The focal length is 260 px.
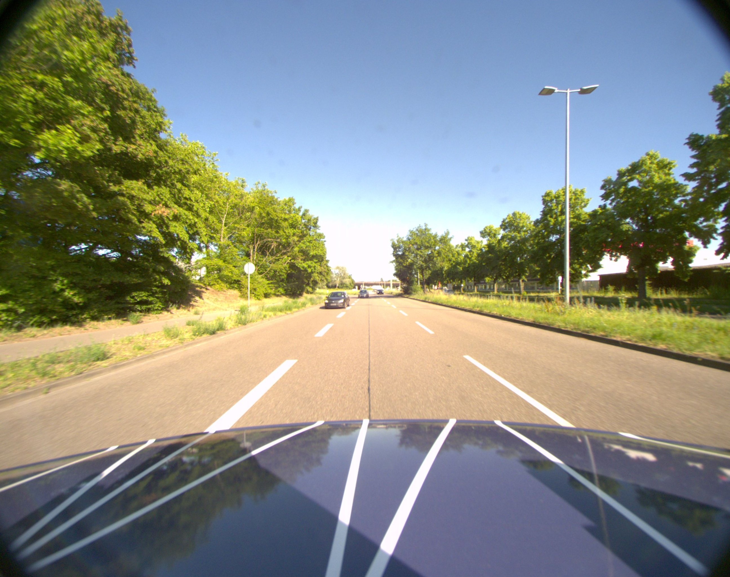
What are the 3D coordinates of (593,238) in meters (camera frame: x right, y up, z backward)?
(21.76, 5.09, -24.59)

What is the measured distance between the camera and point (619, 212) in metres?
24.7

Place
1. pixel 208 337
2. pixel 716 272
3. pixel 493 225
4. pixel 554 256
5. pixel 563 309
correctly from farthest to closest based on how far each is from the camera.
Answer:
1. pixel 493 225
2. pixel 554 256
3. pixel 716 272
4. pixel 563 309
5. pixel 208 337

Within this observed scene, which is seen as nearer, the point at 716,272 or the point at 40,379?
the point at 40,379

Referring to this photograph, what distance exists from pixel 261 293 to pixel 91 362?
2007 cm

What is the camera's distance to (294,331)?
10.6 meters

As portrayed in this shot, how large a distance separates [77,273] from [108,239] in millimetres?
1410

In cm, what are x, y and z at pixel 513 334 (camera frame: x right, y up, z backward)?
(516, -151, -898)

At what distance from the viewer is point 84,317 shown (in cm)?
915

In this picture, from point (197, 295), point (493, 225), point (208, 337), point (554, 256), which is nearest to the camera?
point (208, 337)

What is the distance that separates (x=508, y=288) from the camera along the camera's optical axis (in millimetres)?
66507

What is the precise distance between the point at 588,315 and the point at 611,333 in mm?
3749

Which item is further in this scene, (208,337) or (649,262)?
(649,262)

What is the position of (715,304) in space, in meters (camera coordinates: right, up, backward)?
(26.67, -0.98, -19.57)

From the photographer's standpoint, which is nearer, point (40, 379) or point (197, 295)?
point (40, 379)

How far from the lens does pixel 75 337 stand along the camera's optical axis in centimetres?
816

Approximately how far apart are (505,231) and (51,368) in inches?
2192

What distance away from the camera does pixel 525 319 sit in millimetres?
10040

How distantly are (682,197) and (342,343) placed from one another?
3390 centimetres

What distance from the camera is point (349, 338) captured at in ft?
28.8

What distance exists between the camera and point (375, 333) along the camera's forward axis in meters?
9.51

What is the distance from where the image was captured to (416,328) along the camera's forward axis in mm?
10869

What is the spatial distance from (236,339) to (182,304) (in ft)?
30.7
